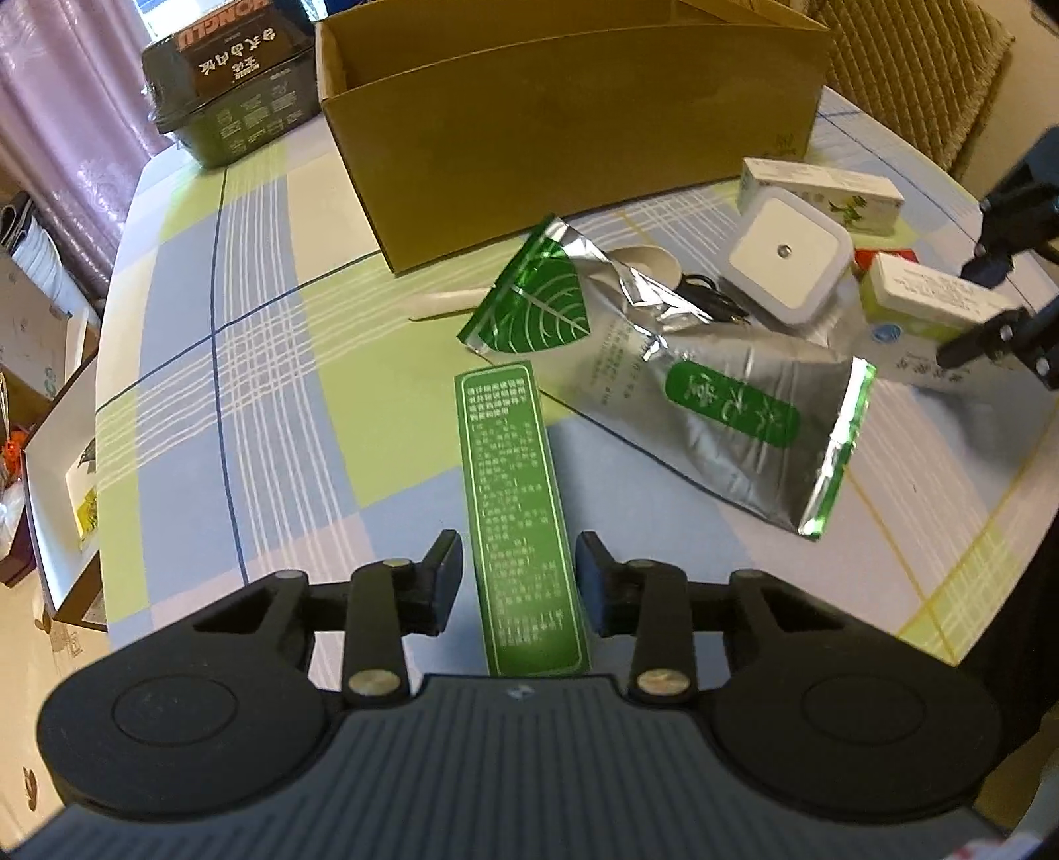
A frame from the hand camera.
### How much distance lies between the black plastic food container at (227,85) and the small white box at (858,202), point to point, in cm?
54.1 centimetres

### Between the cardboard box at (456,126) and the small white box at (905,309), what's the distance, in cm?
23.2 centimetres

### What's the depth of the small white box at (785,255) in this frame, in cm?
22.7 centimetres

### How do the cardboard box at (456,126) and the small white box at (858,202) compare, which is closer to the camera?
The cardboard box

